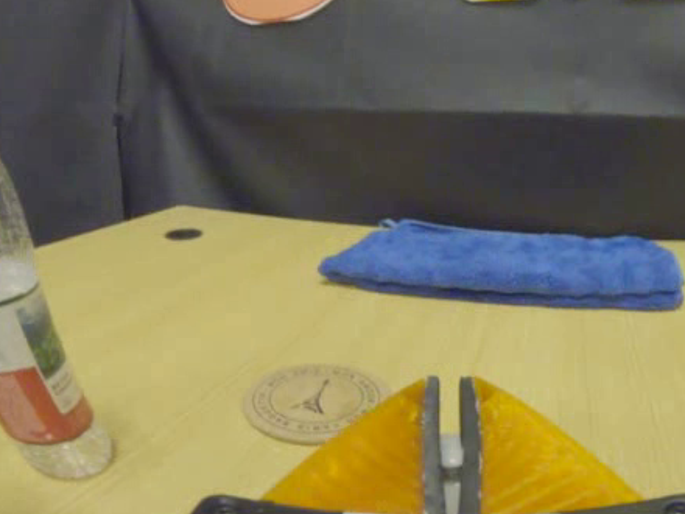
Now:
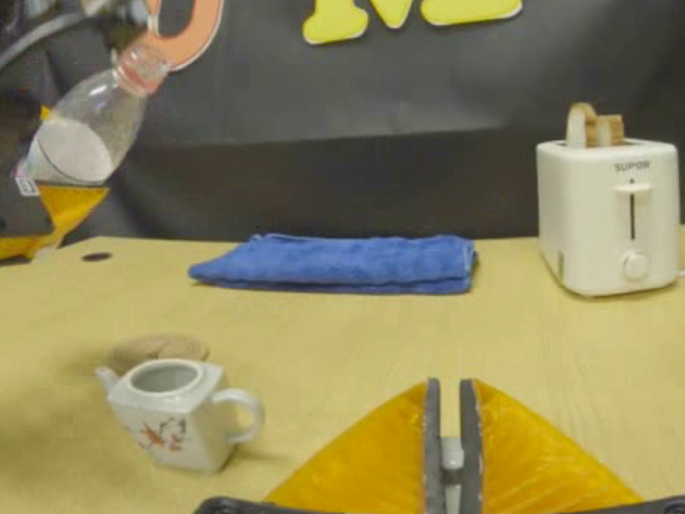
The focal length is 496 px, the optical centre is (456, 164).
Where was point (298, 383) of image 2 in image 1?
hidden
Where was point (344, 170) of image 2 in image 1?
[505, 151]
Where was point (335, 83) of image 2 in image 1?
[496, 49]
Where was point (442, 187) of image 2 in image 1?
[620, 180]
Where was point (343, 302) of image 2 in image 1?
[537, 319]
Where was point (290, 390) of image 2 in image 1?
hidden
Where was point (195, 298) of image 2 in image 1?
[331, 302]
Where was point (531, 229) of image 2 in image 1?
out of view
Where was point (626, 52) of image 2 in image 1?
out of view
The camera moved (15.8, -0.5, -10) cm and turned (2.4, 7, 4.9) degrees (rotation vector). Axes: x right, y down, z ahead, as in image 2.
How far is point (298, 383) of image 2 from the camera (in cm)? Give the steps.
In image 1: hidden, so can't triangulate
Estimated depth ≈ 33.3 cm
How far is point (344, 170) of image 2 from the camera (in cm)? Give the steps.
In image 1: (505, 151)
Lens distortion: small
Corrected for the turn = (505, 151) rotated by (-2.4, -7, -4.9) degrees = (444, 170)
Shift in x = 444 - 344 = 100 px
Pixels from centre = 444 - 456 = -12 px
Depth = (focal length * move right - pixels from centre * move ahead) / shift = (496 * 15.8 - (-12) * (-10)) / 100 = (7836.8 - 120) / 100 = 7716.8 / 100 = 77.2 cm
